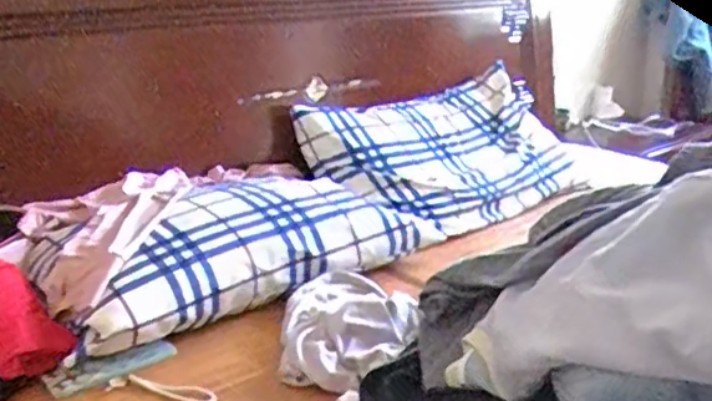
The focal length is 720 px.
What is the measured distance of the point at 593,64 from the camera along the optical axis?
2297 mm

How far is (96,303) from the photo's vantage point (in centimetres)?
91.5

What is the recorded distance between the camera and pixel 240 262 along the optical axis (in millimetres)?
1041

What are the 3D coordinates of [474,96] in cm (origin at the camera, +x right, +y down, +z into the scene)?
(27.9, -24.4, 168.4)

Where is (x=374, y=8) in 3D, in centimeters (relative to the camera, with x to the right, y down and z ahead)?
(4.2, -45.1, 168.3)

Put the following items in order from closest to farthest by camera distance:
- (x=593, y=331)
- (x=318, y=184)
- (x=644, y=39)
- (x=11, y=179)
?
(x=593, y=331)
(x=11, y=179)
(x=318, y=184)
(x=644, y=39)

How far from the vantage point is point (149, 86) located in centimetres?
119.1

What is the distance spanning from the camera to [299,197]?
3.901ft

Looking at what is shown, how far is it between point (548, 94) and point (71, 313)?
4.971 ft

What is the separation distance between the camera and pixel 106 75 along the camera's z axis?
108.4cm

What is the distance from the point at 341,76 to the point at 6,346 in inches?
37.42

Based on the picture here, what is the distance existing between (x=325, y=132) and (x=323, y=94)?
0.413 ft

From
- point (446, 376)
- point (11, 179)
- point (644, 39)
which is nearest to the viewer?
point (446, 376)

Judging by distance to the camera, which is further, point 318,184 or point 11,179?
point 318,184

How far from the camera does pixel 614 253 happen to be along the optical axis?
596 mm

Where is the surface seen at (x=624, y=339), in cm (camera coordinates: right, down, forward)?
(19.7, 10.2, 52.8)

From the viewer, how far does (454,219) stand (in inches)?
55.17

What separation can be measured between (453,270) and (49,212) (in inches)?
25.51

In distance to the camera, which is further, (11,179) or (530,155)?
(530,155)

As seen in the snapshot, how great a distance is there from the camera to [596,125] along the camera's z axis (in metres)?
2.22

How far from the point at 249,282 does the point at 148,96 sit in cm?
39.2

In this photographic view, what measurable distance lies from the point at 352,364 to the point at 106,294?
1.090 ft

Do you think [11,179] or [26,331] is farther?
[11,179]
